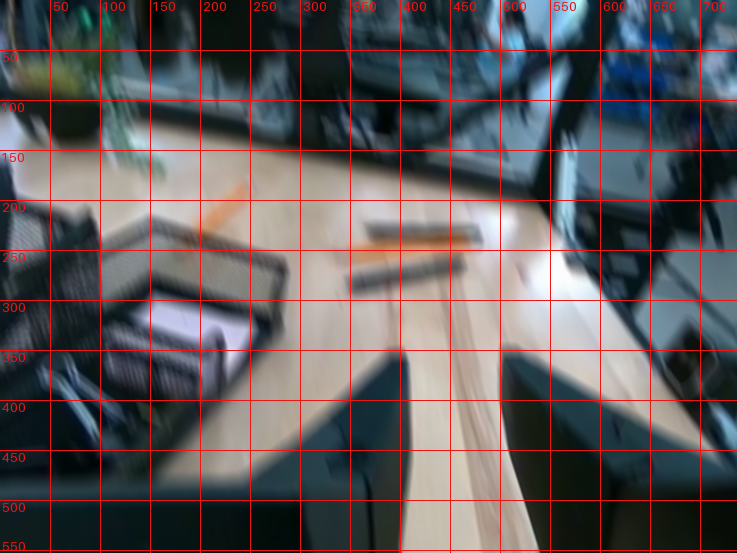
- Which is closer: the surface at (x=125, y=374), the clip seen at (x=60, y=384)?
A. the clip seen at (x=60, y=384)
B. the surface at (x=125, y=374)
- A
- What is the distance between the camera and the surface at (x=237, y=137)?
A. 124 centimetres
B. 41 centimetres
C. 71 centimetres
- C
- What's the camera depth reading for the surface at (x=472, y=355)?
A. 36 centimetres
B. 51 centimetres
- A
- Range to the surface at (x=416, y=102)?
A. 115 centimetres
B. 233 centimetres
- A
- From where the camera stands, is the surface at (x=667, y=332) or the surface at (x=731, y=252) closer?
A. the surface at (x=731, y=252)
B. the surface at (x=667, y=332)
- B
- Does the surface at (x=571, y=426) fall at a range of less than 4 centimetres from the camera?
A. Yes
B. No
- B
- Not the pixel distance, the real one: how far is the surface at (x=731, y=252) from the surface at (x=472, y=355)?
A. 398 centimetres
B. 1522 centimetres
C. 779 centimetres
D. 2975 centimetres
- A
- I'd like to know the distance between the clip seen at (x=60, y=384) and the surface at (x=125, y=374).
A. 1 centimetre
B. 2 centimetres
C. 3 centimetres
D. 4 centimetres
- D
